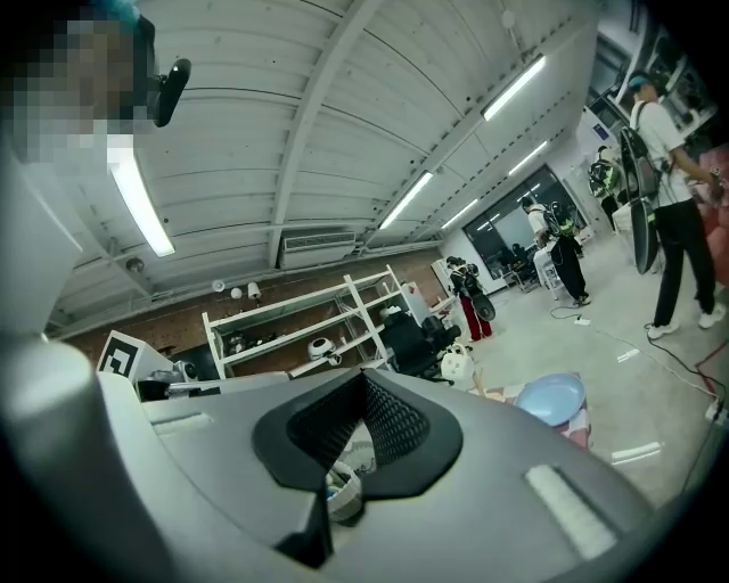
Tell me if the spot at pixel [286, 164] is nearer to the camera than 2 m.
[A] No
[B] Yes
B
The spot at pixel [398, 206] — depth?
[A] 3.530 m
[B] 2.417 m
B
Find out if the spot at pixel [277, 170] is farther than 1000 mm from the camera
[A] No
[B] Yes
B
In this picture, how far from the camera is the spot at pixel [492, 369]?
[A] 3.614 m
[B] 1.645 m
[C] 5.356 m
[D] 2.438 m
B
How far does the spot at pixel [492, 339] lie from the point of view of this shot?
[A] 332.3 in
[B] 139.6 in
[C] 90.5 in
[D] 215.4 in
C
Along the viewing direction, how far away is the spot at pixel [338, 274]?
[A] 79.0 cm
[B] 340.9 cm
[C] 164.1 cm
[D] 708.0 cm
B
